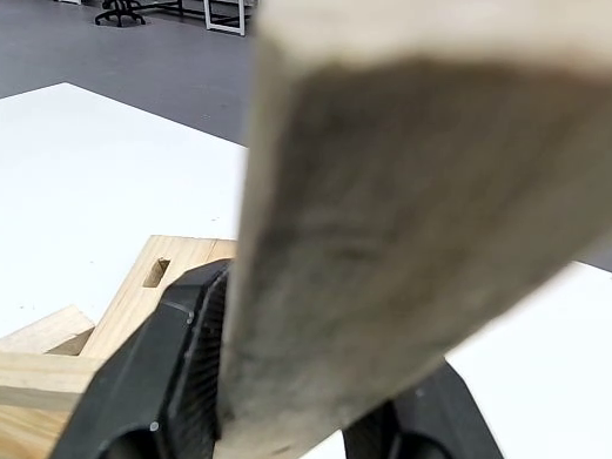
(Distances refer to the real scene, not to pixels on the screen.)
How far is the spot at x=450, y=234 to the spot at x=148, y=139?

53.8 centimeters.

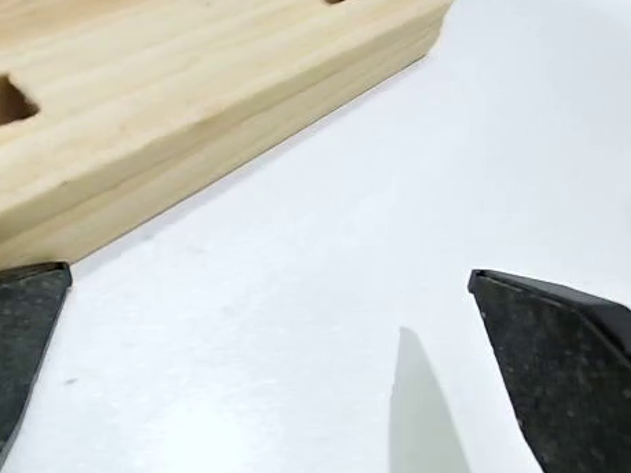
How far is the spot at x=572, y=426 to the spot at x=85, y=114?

11.1 centimeters.

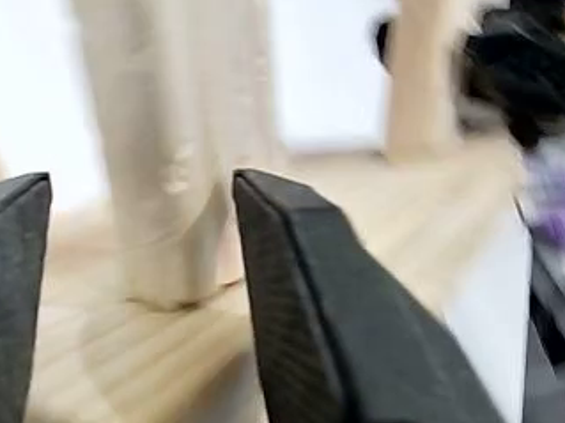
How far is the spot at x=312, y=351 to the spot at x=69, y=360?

5.6 centimeters.

